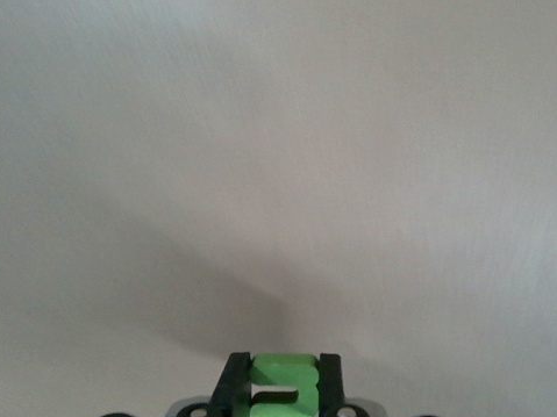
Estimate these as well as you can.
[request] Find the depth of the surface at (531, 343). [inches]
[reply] It's 6.8 in away.
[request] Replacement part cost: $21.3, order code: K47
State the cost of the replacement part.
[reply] $21.3
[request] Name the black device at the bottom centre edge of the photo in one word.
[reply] Gripper
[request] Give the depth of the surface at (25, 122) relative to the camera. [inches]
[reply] I'd say 7.0 in.
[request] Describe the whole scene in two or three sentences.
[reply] A plain, greyish-beige surface fills almost the entire view, with a soft shadow across its lower part. At the bottom centre, a bright green piece with slots in it sits between the black jaws of a gripper.
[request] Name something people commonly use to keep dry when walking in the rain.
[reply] An umbrella
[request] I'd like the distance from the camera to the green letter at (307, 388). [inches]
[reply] About 5.7 in.
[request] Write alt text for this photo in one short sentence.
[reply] A black gripper with a green piece between its jaws in front of a plain greyish surface.
